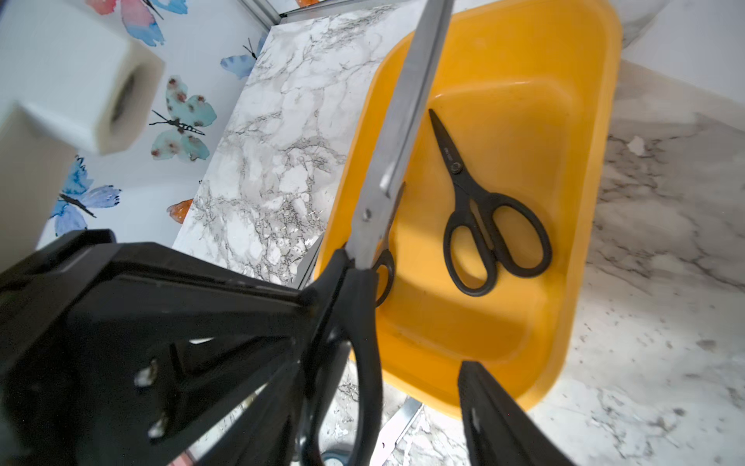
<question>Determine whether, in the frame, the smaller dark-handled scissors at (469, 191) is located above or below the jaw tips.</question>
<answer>Above.</answer>
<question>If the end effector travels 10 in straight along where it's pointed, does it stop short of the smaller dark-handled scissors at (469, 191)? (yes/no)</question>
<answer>No.</answer>
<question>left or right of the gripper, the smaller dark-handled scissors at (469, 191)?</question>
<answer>right</answer>
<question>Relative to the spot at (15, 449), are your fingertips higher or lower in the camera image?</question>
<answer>Higher.</answer>
